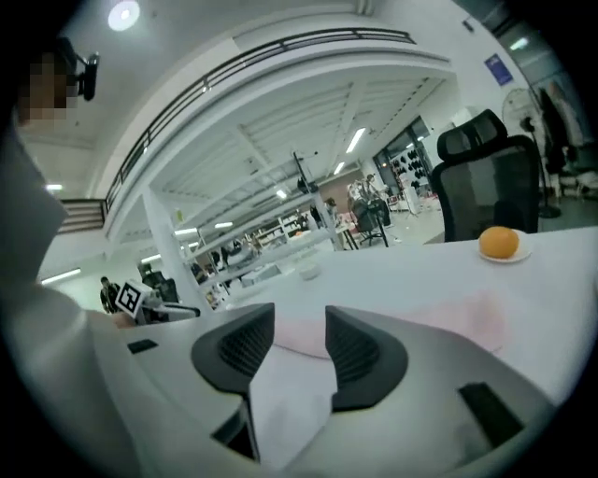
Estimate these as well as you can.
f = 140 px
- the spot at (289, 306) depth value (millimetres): 436
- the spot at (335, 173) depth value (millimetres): 4148
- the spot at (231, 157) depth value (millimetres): 2409
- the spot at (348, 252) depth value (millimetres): 665
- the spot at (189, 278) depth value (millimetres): 1654
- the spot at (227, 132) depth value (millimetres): 1735
